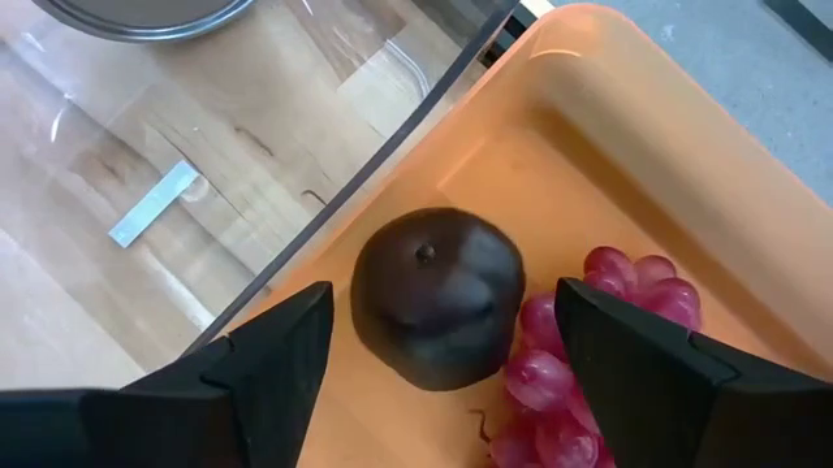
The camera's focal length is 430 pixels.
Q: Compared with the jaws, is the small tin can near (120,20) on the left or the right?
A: left
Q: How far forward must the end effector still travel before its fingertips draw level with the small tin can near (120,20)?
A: 73 millimeters
